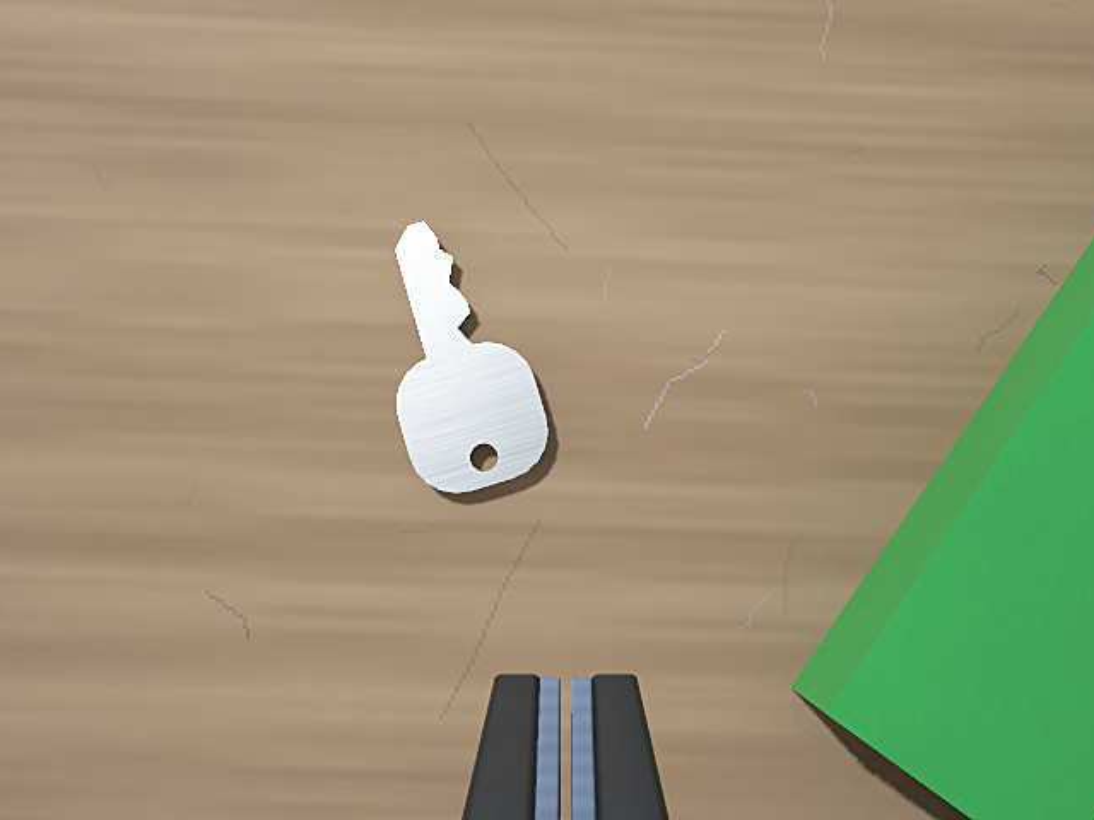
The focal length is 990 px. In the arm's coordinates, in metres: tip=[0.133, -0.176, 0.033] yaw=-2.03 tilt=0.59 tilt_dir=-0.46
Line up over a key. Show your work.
Key: at (462, 383)
Going straight down, the gripper lands at: (565, 664)
Offset right in the picture ≈ -0.015 m
Offset up in the picture ≈ 0.040 m
Picture right, in the arm's axes = (cos(yaw), sin(yaw)) = (cos(-2.03), sin(-2.03)) = (-0.443, -0.896)
Picture up, in the arm's axes = (-sin(yaw), cos(yaw)) = (0.896, -0.443)
Move = offset right · picture right + offset up · picture up = -0.015 · (-0.443, -0.896) + 0.040 · (0.896, -0.443) = (0.042, -0.004) m
New position = tip + move = (0.133, -0.176) + (0.042, -0.004) = (0.175, -0.180) m
Length of the move = √(0.042² + (-0.004)²) = 0.042 m
Already lined up (within 0.02 m)? 0.042 ≥ 0.02, so no
